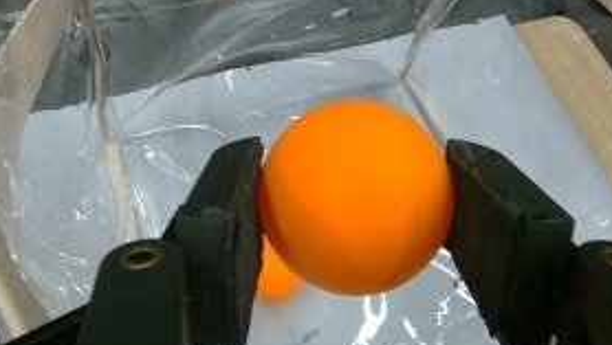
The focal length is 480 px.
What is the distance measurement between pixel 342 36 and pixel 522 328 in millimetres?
339

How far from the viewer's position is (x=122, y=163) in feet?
1.080

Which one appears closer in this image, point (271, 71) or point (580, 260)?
point (580, 260)

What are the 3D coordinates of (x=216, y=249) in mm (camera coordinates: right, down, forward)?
(-13, 11, 72)

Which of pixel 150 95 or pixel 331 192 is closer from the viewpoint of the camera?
pixel 331 192

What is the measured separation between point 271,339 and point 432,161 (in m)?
0.238

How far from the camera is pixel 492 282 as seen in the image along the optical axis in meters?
0.077

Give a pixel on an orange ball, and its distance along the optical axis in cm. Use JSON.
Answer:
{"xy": [355, 196], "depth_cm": 8.1}

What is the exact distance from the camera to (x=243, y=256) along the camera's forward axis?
79mm

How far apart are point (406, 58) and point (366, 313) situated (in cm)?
20.7

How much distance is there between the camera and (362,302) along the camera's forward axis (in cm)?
31.3

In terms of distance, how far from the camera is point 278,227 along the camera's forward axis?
0.088 meters

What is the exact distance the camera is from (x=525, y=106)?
15.52 inches

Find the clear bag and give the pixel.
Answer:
[47,51]

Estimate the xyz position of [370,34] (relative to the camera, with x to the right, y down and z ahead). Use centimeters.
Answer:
(5.4, -11.4, 38.8)

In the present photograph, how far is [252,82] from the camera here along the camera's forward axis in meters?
0.366

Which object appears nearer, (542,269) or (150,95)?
(542,269)

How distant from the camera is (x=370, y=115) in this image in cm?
8.8

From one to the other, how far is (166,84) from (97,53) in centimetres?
11.1
